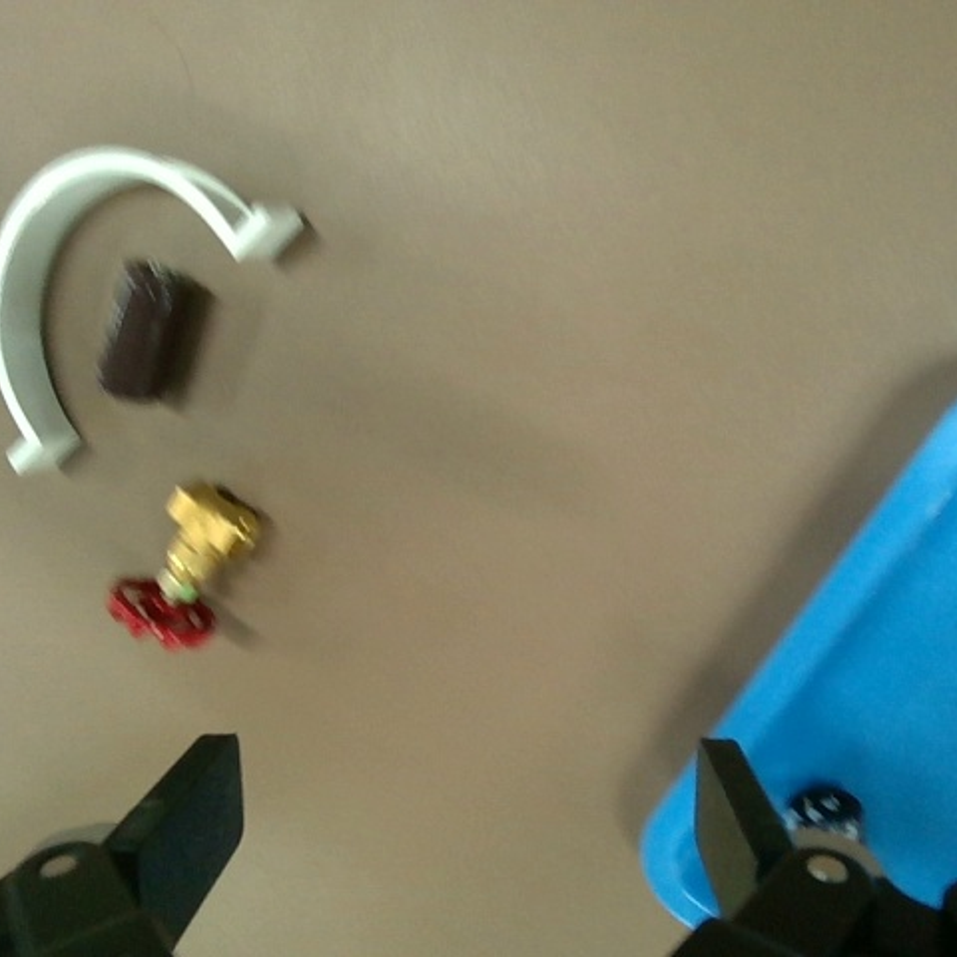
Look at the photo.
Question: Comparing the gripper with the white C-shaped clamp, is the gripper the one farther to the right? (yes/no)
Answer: yes

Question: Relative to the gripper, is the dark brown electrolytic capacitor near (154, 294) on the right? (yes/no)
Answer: no

